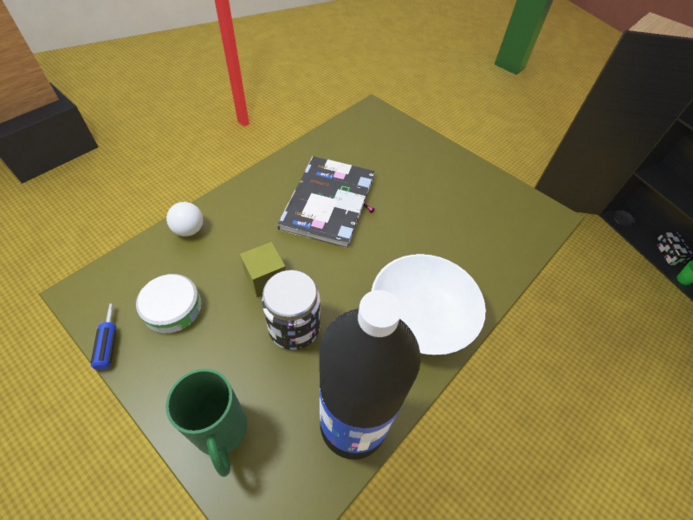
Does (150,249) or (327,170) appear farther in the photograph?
(327,170)

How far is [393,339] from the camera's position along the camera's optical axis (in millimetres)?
315

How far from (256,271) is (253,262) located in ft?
0.06

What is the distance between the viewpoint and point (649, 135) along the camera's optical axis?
1634 mm

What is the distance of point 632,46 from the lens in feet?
4.55

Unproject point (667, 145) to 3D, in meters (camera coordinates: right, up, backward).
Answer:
(1.311, 0.469, -1.714)

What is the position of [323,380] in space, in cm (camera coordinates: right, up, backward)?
(-2.0, -10.4, -36.5)

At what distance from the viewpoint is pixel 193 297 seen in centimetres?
61.0

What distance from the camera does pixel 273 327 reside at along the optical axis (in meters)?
0.56

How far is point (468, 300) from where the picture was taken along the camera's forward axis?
0.64 m

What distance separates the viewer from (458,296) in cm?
65.3

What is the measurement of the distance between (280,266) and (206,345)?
15.4 cm

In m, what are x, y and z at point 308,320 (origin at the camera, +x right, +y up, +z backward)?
(-0.049, -0.078, -0.546)

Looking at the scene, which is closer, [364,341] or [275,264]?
[364,341]

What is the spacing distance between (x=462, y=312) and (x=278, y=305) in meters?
0.28

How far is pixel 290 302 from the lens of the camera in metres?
0.53

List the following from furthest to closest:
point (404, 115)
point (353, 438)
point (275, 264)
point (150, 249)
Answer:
point (404, 115), point (150, 249), point (275, 264), point (353, 438)

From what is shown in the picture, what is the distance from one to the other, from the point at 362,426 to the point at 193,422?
0.833ft

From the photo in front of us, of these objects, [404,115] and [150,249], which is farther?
[404,115]

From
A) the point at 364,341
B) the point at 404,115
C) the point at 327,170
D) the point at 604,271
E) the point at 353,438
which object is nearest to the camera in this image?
the point at 364,341

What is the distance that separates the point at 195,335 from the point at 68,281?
0.759 feet

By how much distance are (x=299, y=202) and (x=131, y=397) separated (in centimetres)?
40.1

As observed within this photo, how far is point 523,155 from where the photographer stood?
223.3cm
